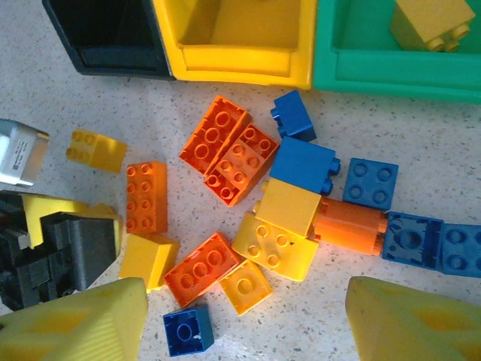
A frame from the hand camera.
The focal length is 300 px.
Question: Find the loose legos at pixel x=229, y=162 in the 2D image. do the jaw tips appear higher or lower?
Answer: lower

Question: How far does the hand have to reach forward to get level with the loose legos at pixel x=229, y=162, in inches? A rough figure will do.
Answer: 6 in

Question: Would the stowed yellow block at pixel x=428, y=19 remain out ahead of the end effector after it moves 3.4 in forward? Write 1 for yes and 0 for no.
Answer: 1

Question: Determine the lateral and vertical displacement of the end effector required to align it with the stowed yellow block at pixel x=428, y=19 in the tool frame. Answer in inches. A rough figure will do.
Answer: right 5 in, then up 3 in

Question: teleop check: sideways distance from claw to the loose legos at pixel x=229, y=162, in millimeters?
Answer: left 12 mm

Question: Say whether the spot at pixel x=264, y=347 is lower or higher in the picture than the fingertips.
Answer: lower

